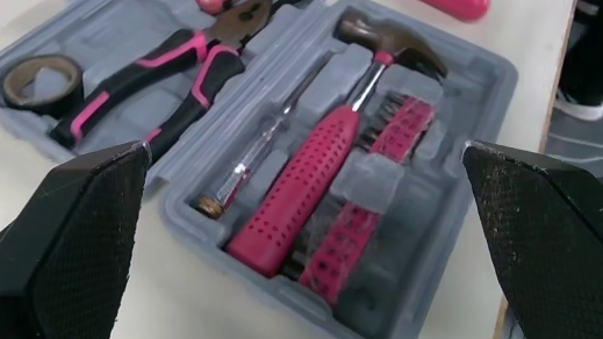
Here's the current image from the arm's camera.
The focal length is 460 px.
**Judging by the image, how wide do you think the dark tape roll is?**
approximately 4.2 centimetres

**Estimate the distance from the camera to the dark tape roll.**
approximately 25.6 centimetres

